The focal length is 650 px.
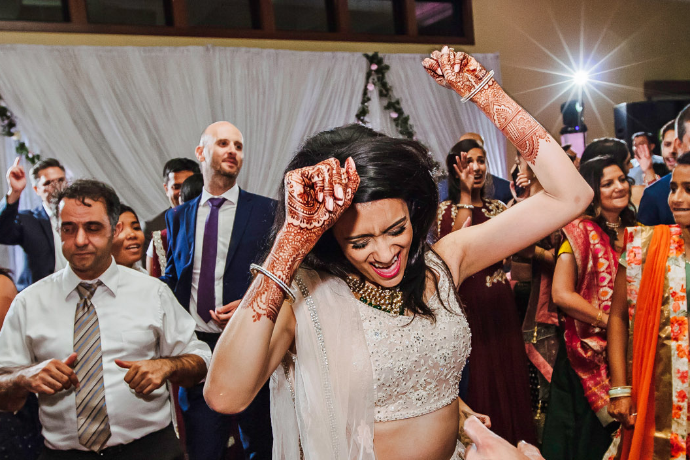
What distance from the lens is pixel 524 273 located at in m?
3.21

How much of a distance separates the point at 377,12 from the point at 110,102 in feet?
9.08

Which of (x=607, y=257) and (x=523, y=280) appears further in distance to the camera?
(x=523, y=280)

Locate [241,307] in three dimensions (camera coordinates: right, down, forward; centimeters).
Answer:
(-20, 16, 132)

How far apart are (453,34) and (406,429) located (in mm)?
5996

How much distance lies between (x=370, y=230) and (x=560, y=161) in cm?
48

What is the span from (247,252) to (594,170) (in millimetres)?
1694

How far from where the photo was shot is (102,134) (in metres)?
5.19

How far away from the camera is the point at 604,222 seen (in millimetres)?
3129

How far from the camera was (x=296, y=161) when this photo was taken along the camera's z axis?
1.51m

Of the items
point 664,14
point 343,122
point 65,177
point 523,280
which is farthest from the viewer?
point 664,14

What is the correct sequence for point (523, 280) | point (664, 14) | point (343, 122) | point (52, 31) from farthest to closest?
point (664, 14)
point (343, 122)
point (52, 31)
point (523, 280)

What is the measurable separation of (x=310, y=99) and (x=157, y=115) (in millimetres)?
1328

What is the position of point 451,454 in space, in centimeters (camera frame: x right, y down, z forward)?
(25, 53, 147)

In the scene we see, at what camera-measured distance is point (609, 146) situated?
3.26 metres

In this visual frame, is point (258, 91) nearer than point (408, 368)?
No

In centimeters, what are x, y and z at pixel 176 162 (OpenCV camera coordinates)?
(-106, -42, 434)

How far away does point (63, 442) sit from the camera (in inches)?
75.4

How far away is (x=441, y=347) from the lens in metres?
1.43

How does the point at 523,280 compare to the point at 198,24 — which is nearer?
the point at 523,280

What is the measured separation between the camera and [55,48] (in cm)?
507

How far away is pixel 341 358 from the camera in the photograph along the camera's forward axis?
134cm

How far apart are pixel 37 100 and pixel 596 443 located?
4.40 metres
